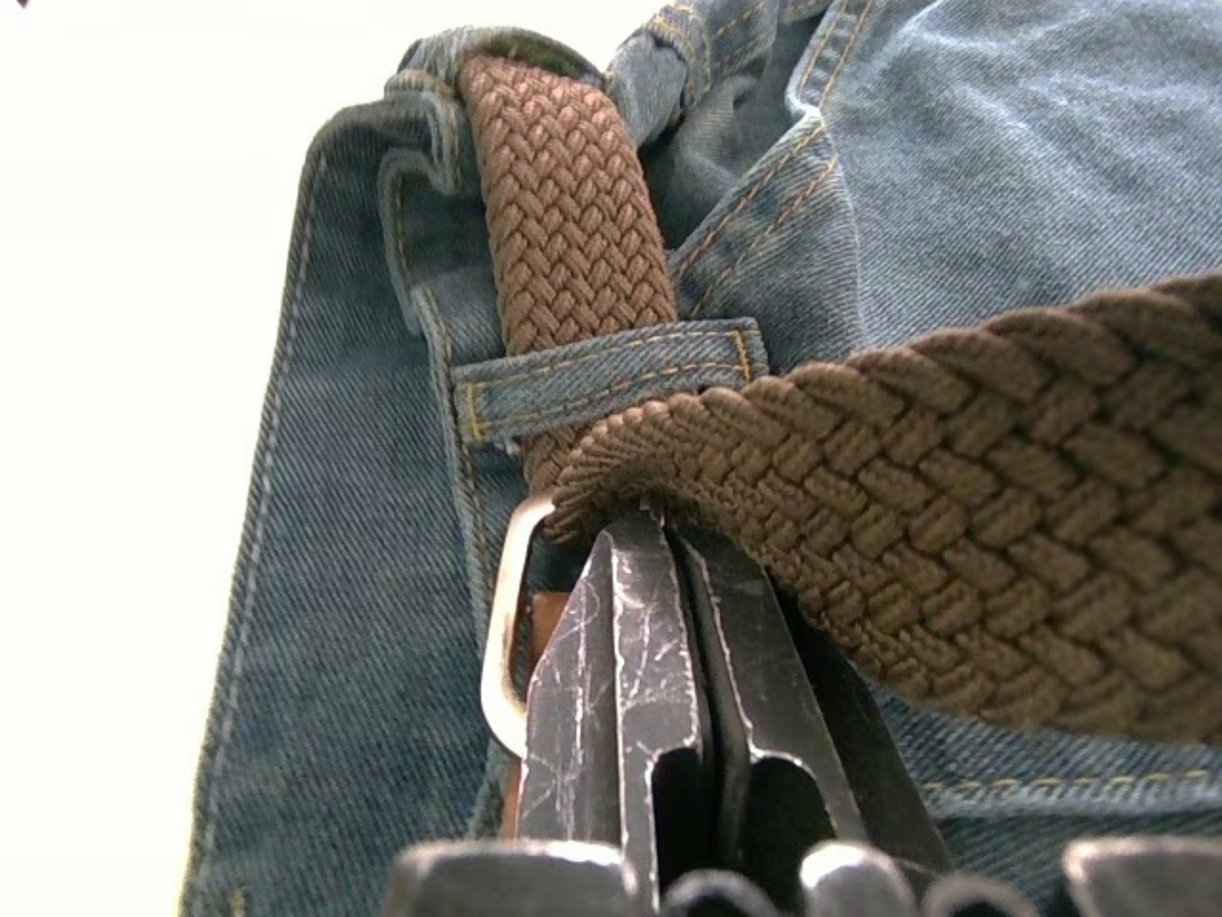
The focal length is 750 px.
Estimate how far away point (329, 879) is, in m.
0.10
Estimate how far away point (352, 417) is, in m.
0.14
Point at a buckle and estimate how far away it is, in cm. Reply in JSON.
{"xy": [508, 631], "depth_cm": 10.1}
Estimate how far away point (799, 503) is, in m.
0.07
